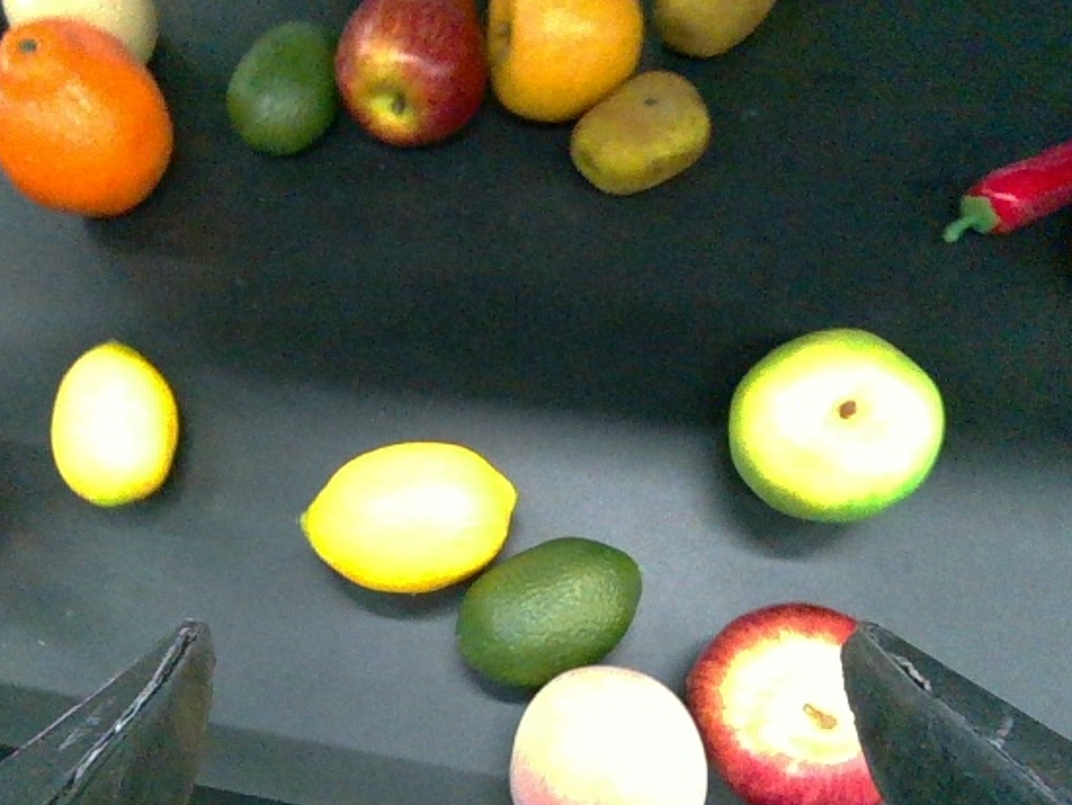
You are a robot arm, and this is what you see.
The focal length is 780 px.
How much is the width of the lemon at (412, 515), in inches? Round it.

Around 3 inches.

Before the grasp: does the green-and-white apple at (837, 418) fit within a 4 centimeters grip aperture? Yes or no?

No.

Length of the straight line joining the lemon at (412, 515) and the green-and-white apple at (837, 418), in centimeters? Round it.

Around 17 centimeters.

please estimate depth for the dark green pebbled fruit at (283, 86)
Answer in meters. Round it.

Around 0.42 meters.

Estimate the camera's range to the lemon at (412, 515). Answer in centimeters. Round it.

Around 32 centimeters.

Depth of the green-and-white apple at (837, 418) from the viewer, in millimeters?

Around 307 millimeters.

